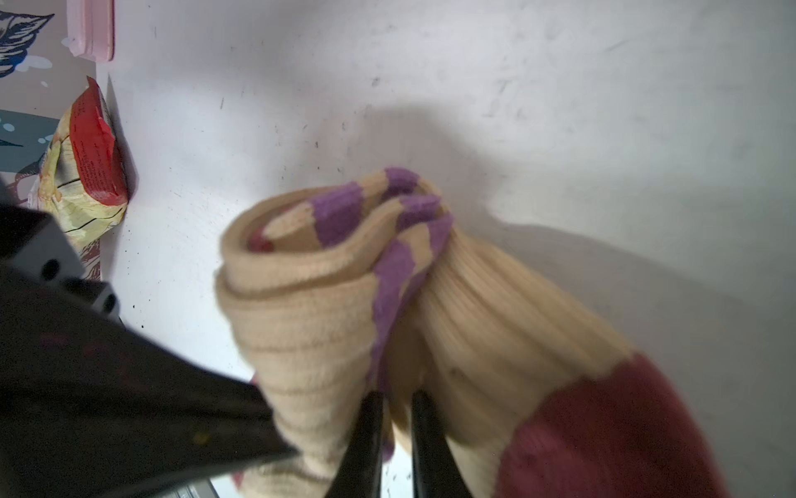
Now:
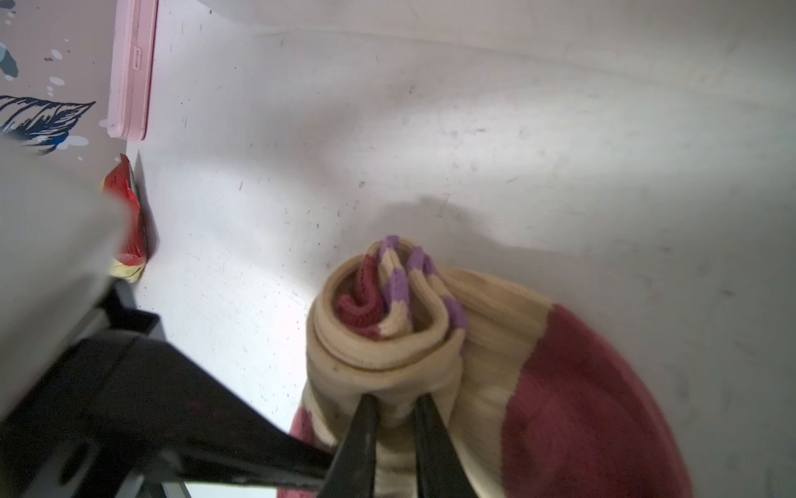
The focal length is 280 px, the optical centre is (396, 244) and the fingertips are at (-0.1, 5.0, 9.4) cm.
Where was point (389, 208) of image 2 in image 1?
[415, 112]
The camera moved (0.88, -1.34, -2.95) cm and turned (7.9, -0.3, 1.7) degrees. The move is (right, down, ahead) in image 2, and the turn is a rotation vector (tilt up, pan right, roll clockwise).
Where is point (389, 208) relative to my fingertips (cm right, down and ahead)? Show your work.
Same point in image 1: (415, 112)
Lens distortion: small
With the camera's turn undone = (415, 112) rotated by (-7.9, 0.3, -1.7) degrees = (412, 156)
Shift in y = 156 - 208 = -52 px
Pixels from centre = 156 - 244 = -88 px
Depth = (focal length · move down - pixels from centre · move ahead) / shift = (280 · (-1.34) - (-88) · (-2.95)) / (-52) = (-375.2 - 259.6) / (-52) = -634.8 / (-52) = 12.2 cm
Right of the camera = (x - centre x) · depth / focal length = (389 - 396) · 12.2 / 280 = -0.3 cm
Down from the camera = (y - centre y) · depth / focal length = (208 - 244) · 12.2 / 280 = -1.6 cm
Offset = (right, down, depth) - fingertips = (-0.3, -1.6, 12.2) - (-0.1, 5.0, 9.4) = (-0.2, -6.6, 2.8) cm
Between the fingers? no
